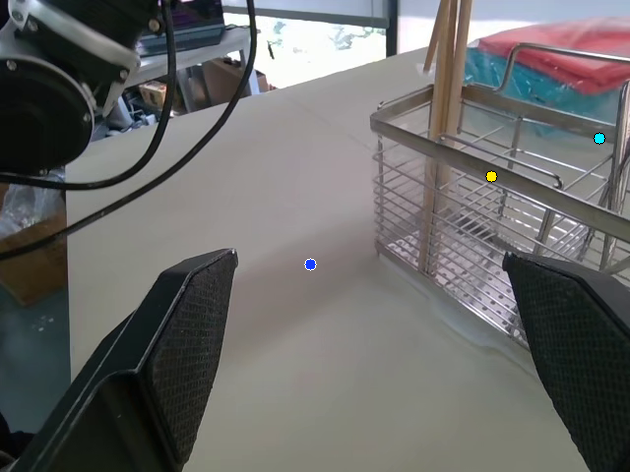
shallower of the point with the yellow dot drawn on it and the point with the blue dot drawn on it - the point with the yellow dot drawn on it
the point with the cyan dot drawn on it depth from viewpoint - 0.224 metres
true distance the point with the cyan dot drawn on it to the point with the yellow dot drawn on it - 0.079 metres
